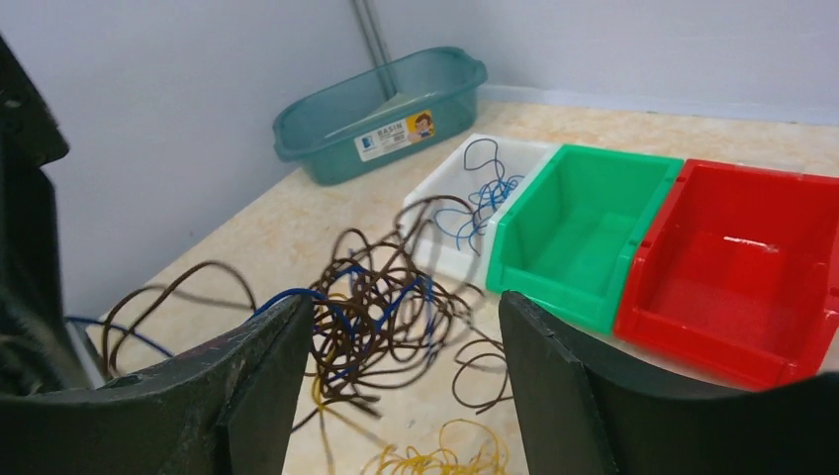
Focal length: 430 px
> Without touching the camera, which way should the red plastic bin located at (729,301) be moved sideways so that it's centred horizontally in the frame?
left
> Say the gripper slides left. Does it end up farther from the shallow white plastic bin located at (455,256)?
Yes.
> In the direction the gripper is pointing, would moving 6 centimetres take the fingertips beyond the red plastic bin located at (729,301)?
No.
